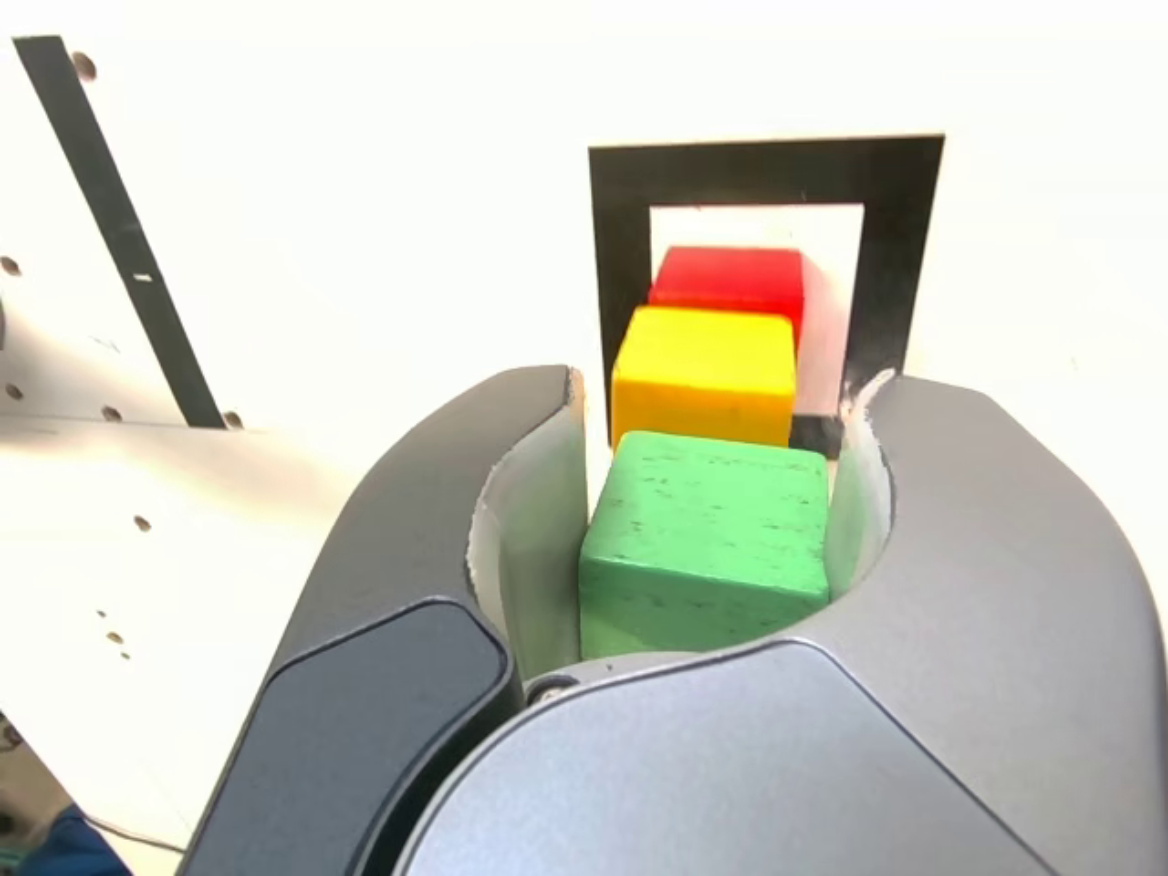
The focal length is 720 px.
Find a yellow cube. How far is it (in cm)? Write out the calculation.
Position in the image: (696, 373)
Endpoints: (612, 377), (794, 377)
Span in pixels = 794 − 612 = 182 px
Real span ≈ 3.9 cm
Depth = focal length × real span ÷ span in pixels = 720 × 3.9 ÷ 182 = 15.4 cm
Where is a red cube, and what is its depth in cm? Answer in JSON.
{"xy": [712, 278], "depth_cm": 19.4}
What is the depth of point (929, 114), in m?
0.185
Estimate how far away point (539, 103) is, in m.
0.206
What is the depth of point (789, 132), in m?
0.195
